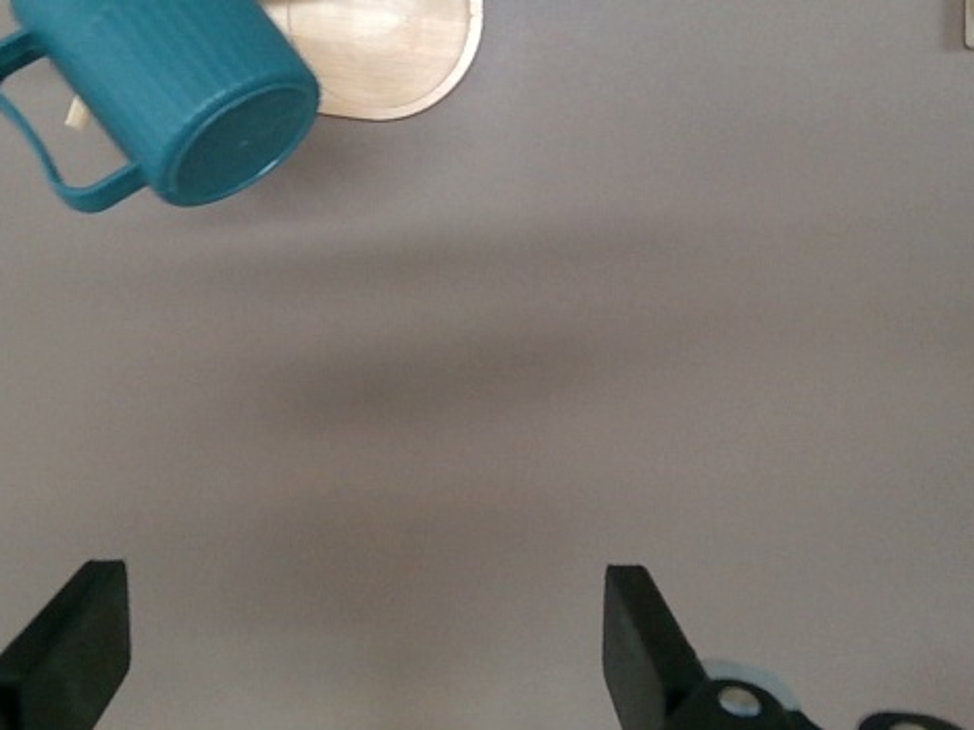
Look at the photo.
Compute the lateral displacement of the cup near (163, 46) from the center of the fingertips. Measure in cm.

7.9 cm to the left.

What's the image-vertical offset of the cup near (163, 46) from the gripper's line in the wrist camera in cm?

13.1 cm up.

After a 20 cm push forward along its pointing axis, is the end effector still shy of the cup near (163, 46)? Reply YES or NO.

NO.

